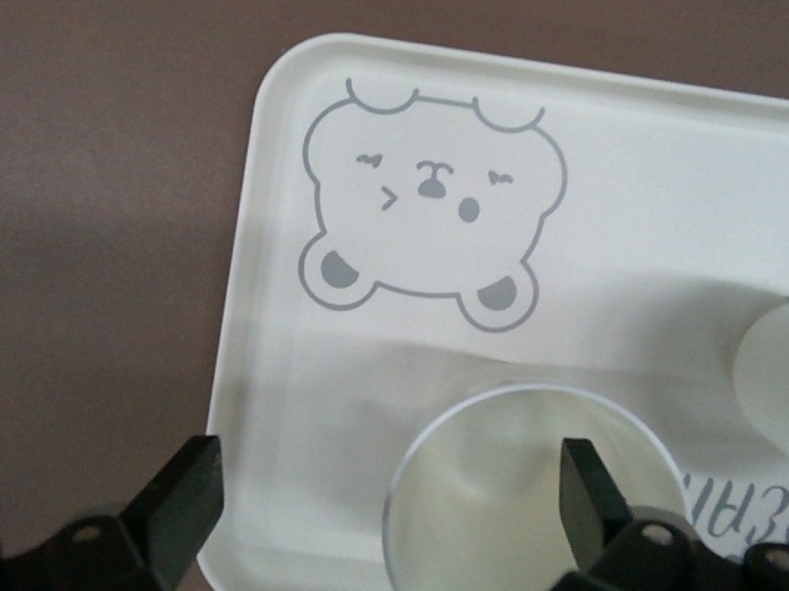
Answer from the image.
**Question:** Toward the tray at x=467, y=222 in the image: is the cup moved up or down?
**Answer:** Up.

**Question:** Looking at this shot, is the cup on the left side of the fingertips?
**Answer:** Nope.

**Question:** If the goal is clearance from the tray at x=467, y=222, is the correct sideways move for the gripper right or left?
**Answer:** Left.

